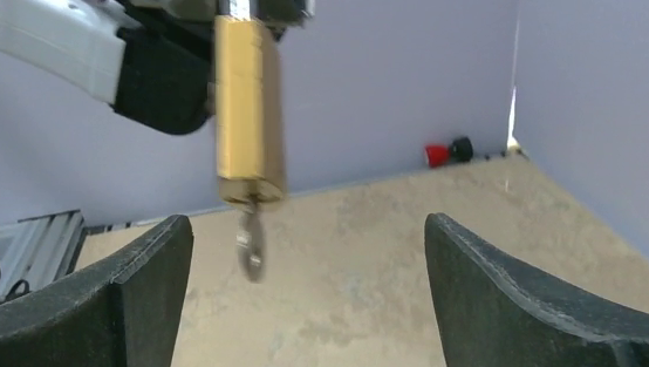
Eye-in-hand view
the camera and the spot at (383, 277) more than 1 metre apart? no
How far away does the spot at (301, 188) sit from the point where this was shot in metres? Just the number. 0.872
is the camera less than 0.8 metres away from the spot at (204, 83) yes
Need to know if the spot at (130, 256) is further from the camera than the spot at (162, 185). no
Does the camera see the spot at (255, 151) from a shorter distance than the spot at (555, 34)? yes
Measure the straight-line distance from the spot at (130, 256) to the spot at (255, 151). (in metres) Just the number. 0.034
